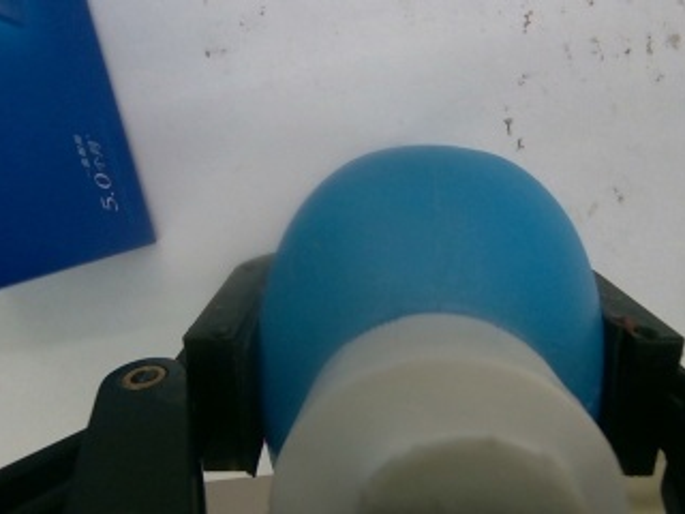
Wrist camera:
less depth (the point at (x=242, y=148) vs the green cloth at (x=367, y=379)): no green cloth visible
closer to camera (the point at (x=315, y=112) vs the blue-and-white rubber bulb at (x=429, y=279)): the blue-and-white rubber bulb at (x=429, y=279)
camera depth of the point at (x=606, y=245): 21.5 centimetres
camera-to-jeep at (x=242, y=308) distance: not in frame
